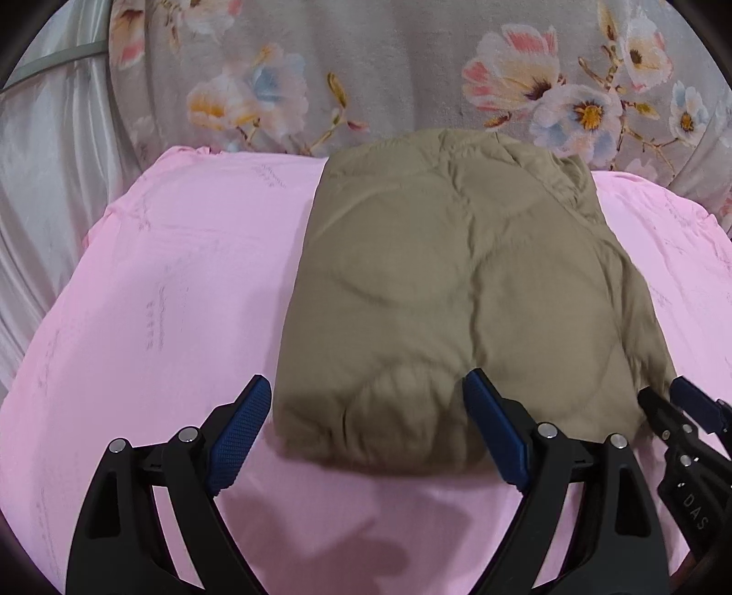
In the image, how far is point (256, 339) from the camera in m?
0.21

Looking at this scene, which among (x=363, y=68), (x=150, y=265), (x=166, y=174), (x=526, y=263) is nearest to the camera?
(x=526, y=263)

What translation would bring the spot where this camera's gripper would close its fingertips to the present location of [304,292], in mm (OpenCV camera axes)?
(-32, -37, 11)

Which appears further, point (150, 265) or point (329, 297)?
point (150, 265)

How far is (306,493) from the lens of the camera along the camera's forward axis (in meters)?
0.12

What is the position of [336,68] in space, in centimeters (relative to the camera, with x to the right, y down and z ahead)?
(-4.9, -37.3, 34.5)

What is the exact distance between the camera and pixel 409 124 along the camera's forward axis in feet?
1.38

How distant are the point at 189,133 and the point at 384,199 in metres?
0.58

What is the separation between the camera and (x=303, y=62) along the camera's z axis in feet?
1.10

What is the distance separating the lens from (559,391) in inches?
3.43

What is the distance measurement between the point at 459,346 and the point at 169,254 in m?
0.35

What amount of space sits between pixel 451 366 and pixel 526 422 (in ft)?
0.13

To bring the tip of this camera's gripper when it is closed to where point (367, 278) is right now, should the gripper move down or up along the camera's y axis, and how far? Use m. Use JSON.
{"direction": "up", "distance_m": 0.043}

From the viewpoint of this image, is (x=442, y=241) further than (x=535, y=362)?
Yes

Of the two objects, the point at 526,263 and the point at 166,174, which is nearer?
the point at 526,263

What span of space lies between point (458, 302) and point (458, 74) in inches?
16.99

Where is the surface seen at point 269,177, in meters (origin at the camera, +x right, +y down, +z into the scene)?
(-0.150, -0.184, 0.388)

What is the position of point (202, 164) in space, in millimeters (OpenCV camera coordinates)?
(-301, -242, 409)

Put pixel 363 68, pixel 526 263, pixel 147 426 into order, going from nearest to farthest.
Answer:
pixel 526 263 → pixel 147 426 → pixel 363 68

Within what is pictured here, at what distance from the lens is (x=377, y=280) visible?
0.423 feet

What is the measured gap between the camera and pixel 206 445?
0.207 ft

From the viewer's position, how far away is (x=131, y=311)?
23.3 centimetres

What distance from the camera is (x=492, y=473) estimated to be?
4.70 inches

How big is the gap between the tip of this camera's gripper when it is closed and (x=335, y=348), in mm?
23

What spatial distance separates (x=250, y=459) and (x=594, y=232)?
25.4 centimetres

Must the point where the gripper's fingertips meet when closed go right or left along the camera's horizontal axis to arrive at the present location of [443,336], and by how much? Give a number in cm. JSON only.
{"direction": "right", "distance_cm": 3.1}

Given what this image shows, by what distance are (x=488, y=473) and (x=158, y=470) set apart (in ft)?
0.49
